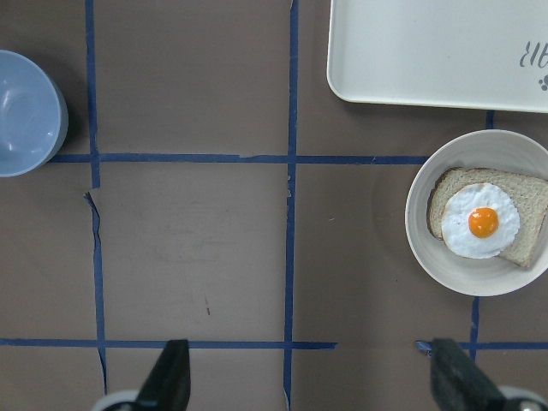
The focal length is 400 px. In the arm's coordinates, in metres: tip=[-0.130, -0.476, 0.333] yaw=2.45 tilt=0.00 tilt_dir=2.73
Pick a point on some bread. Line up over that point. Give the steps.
Bread: pixel (527, 192)
Going straight down, the gripper lands at: (285, 224)
Offset right in the image ~ 0.291 m
Offset up in the image ~ 0.039 m
Image right, in the arm's axes = (cos(yaw), sin(yaw)) = (cos(2.45), sin(2.45)) = (-0.770, 0.638)
Image up, in the arm's axes = (-sin(yaw), cos(yaw)) = (-0.638, -0.770)
Move = offset right * image right + offset up * image up = 0.291 * (-0.770, 0.638) + 0.039 * (-0.638, -0.770) = (-0.249, 0.156) m
Goal = tip + move = (-0.130, -0.476) + (-0.249, 0.156) = (-0.379, -0.320) m
Length of the move = sqrt((-0.249)**2 + 0.156**2) = 0.294 m
Lined up before the move (within 0.02 m)? 0.294 >= 0.02, so no
